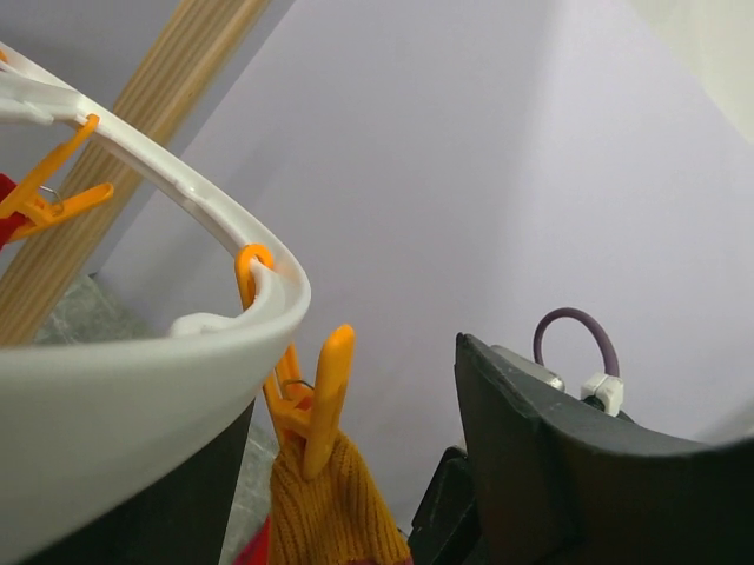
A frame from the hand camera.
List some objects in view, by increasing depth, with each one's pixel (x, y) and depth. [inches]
orange knit sock: [337, 517]; 6.3 in
wooden beam: [199, 37]; 13.2 in

